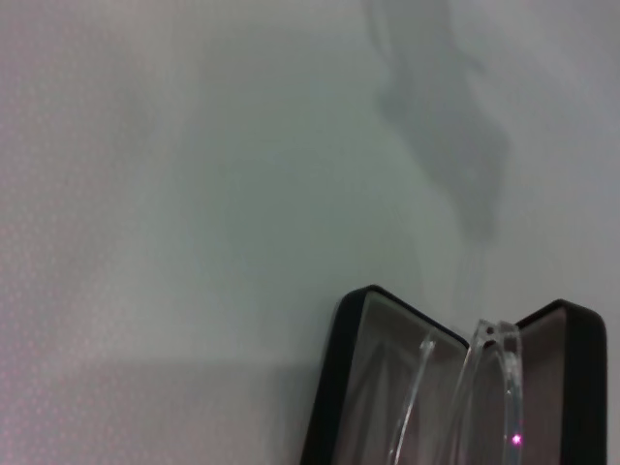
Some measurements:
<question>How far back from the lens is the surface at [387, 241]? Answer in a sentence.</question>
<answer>The surface at [387, 241] has a depth from the camera of 0.246 m.</answer>
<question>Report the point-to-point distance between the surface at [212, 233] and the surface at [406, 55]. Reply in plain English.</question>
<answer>Straight-line distance, the surface at [212, 233] to the surface at [406, 55]: 0.150 m.</answer>
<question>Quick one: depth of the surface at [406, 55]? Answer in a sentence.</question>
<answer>The camera sees the surface at [406, 55] at a depth of 0.290 m.</answer>
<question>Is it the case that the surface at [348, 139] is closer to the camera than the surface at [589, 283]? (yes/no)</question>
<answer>yes</answer>
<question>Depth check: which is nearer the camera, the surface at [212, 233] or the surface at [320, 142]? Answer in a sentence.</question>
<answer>Between the surface at [212, 233] and the surface at [320, 142], the one closer to the camera is the surface at [212, 233].</answer>
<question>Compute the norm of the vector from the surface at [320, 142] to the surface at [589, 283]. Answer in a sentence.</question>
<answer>A straight line from the surface at [320, 142] to the surface at [589, 283] would be 0.188 m long.</answer>
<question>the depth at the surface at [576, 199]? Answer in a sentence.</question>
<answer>Along the camera's viewing axis, the surface at [576, 199] is 0.348 m out.</answer>
